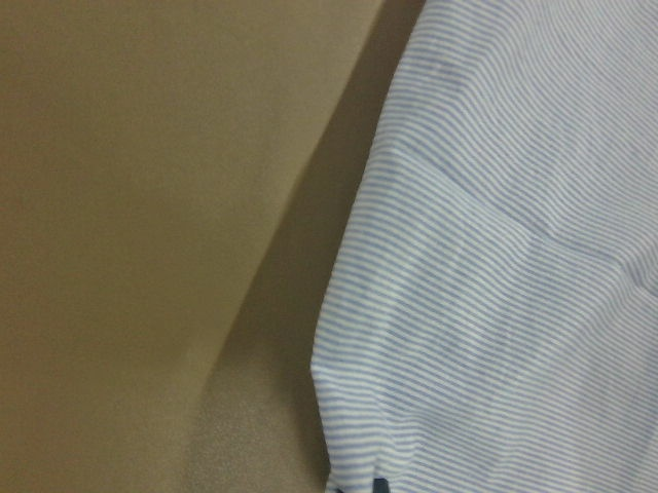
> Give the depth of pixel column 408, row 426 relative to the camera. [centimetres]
Maybe 16.3 centimetres.
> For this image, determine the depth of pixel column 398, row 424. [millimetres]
Around 159 millimetres.
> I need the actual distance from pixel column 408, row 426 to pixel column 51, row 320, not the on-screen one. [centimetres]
Just about 11.6 centimetres.
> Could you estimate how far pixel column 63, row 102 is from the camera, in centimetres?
Around 13.0 centimetres.
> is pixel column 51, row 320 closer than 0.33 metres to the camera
yes
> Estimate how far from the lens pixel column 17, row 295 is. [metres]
It's roughly 0.130 metres from the lens.
